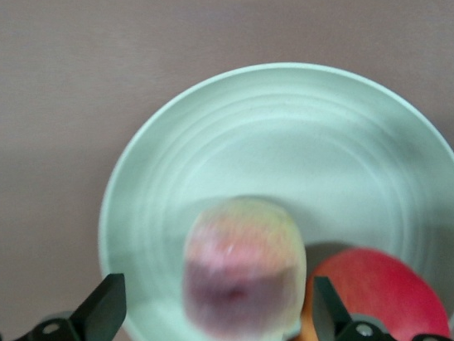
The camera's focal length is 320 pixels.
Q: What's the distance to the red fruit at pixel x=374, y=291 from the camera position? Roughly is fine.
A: 0.16 meters.
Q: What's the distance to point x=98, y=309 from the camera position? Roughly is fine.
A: 0.13 meters.
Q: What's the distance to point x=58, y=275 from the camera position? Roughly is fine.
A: 0.25 meters.
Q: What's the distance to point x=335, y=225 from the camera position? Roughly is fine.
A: 0.21 meters.
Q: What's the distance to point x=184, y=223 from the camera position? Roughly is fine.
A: 0.22 meters.
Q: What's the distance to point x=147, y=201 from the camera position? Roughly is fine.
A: 0.21 meters.
